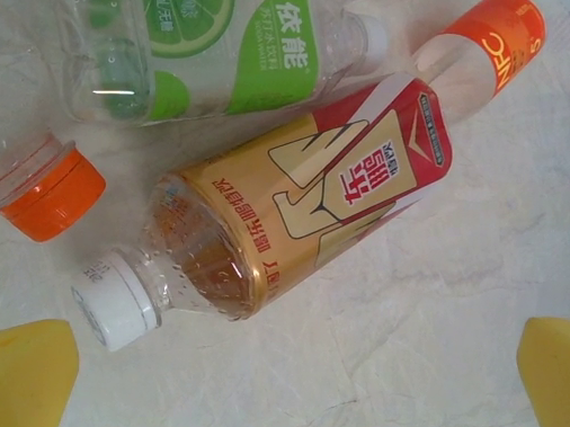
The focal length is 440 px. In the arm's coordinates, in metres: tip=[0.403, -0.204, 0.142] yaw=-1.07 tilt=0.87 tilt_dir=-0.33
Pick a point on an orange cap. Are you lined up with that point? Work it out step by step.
Orange cap: pixel (72, 185)
Where the gripper would land, going straight down: (153, 295)
Error right in the image ≈ -0.025 m
Error up in the image ≈ 0.036 m
Image right, in the arm's axes = (cos(yaw), sin(yaw)) = (cos(-1.07), sin(-1.07)) = (0.480, -0.877)
Image up, in the arm's axes = (-sin(yaw), cos(yaw)) = (0.877, 0.480)
Move = error right × image right + error up × image up = -0.025 × (0.480, -0.877) + 0.036 × (0.877, 0.480) = (0.020, 0.039) m
Target = tip + move = (0.403, -0.204) + (0.020, 0.039) = (0.423, -0.165) m
Distance to move = √(0.020² + 0.039²) = 0.044 m
Lined up (within 0.02 m)? 0.044 ≥ 0.02, so no
